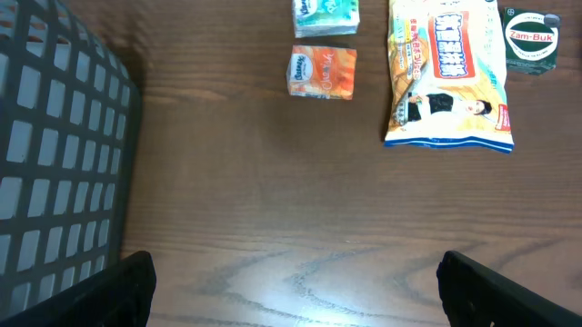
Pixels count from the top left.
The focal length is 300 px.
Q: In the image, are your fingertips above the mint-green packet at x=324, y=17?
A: No.
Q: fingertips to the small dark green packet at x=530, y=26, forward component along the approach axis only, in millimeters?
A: 286 millimeters in the pointing direction.
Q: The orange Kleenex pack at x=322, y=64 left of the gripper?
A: No.
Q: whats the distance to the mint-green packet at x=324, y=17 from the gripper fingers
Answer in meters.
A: approx 0.308 meters
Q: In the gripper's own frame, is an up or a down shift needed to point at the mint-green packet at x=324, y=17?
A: In the gripper frame, pointing straight at the mint-green packet at x=324, y=17 requires the gripper to move up.
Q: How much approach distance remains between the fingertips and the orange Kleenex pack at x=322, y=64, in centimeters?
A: Around 26.9 centimeters to go.
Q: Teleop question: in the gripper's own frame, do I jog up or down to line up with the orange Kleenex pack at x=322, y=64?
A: In the tool frame, the vertical direction toward the orange Kleenex pack at x=322, y=64 is up.
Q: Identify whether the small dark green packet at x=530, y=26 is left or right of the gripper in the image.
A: For the small dark green packet at x=530, y=26, it's right.
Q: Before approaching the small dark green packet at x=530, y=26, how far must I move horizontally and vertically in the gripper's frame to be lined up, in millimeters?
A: In the gripper's own frame, pointing the fingers straight at the small dark green packet at x=530, y=26 calls for a shift of 261 millimeters to the right and 66 millimeters up.
